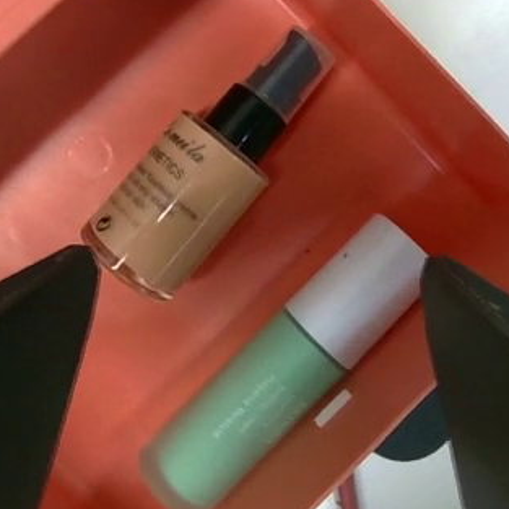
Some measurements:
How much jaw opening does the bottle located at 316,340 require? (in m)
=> About 0.028 meters across.
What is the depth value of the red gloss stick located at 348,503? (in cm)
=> Depth: 36.5 centimeters.
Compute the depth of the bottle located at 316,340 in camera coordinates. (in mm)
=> It's 204 millimeters away.
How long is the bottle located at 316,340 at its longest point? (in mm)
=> Roughly 117 millimeters.
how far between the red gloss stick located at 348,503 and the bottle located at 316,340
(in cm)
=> Around 21.0 centimeters, point to point.
